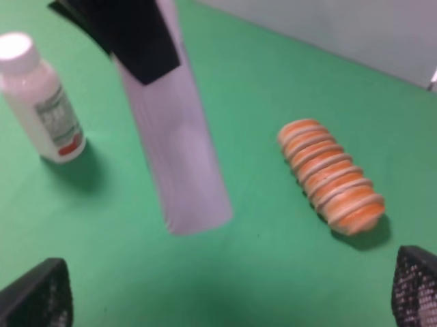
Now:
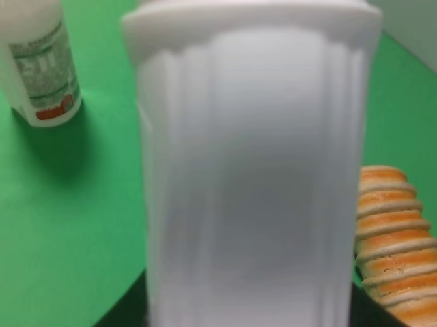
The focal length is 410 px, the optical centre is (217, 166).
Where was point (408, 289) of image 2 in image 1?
[334, 188]
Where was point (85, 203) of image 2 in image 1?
[106, 201]
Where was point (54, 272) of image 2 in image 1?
[98, 247]
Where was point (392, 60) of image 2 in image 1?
[301, 52]
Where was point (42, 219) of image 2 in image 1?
[80, 218]
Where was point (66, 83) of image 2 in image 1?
[73, 126]
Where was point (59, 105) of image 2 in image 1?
[72, 142]
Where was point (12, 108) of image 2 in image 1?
[41, 155]
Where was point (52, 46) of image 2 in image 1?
[59, 101]
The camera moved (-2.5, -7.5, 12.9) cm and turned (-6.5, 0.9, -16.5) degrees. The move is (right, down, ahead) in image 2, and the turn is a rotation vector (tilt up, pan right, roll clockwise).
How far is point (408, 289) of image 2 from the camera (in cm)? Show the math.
Match in image 1: (334, 188)
Lens distortion: small
With the camera's turn undone = (334, 188) rotated by (6.5, -0.9, 16.5) degrees = (322, 173)
Shift in y = 173 - 289 = -116 px
Pixels from centre = 173 - 166 = 7 px
Depth = (focal length × move down - pixels from centre × move ahead) / shift = (410 × (-7.5) - 7 × 12.9) / (-116) = (-3075 - 90.3) / (-116) = -3165.3 / (-116) = 27.3 cm
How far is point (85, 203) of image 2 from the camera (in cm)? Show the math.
Match in image 1: (106, 201)
Lens distortion: small
With the camera's turn undone = (106, 201) rotated by (6.5, -0.9, 16.5) degrees = (100, 121)
Shift in y = 121 - 203 = -82 px
Pixels from centre = 121 - 166 = -45 px
Depth = (focal length × move down - pixels from centre × move ahead) / shift = (410 × (-7.5) - (-45) × 12.9) / (-82) = (-3075 - (-580.5)) / (-82) = -2494.5 / (-82) = 30.4 cm
